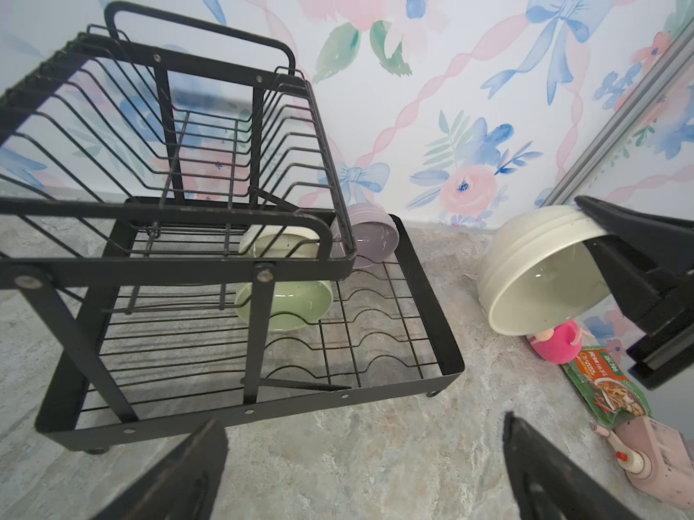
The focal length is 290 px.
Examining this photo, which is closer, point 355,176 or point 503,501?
point 503,501

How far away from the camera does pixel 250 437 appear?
319 mm

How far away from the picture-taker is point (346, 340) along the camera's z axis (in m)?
0.418

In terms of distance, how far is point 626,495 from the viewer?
36.1 cm

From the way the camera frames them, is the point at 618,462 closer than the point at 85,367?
No

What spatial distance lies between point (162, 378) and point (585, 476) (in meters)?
0.387

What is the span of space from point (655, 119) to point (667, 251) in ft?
2.019

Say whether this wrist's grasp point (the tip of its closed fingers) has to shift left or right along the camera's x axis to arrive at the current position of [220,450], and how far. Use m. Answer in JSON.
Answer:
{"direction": "left", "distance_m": 0.046}

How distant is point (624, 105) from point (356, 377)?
71.0 centimetres

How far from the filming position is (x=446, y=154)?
570mm

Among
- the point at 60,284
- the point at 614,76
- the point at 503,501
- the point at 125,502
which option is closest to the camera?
the point at 125,502

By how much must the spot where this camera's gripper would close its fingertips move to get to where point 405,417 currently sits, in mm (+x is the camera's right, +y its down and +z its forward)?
(69, 138, 274)

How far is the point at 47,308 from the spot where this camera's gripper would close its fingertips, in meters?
0.159

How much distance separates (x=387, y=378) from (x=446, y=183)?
0.412m

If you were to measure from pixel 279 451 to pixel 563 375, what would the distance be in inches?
18.27

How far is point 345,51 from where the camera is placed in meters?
0.430

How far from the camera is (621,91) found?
52.6 cm

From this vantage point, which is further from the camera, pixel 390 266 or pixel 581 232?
pixel 390 266

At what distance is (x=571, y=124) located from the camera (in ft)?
1.843

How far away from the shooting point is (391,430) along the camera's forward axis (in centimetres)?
35.5

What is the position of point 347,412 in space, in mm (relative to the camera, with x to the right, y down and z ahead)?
(2, 176, 357)

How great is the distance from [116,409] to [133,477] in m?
0.095

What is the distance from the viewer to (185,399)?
330mm

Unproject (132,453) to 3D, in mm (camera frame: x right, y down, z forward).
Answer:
(-204, 175, 292)

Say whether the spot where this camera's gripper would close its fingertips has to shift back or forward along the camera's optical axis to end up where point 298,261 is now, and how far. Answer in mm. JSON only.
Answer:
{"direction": "forward", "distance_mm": 68}

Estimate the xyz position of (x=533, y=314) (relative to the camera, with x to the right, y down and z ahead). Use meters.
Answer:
(0.167, 0.046, 0.248)

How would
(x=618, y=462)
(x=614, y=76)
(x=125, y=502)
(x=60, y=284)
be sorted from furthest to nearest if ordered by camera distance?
1. (x=614, y=76)
2. (x=618, y=462)
3. (x=60, y=284)
4. (x=125, y=502)
